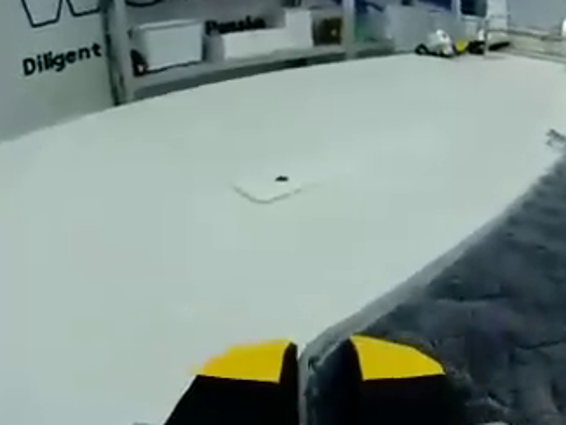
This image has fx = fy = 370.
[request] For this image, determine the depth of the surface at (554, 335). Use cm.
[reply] Close to 10.6 centimeters.
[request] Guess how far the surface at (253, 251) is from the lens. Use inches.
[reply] I'd estimate 8.2 inches.
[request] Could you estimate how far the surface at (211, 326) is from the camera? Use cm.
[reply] Approximately 15.8 centimeters.
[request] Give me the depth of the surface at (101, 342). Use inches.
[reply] I'd say 5.9 inches.
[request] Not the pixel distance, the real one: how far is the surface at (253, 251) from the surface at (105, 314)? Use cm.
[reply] I get 8.9 centimeters.
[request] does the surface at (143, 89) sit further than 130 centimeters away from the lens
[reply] yes
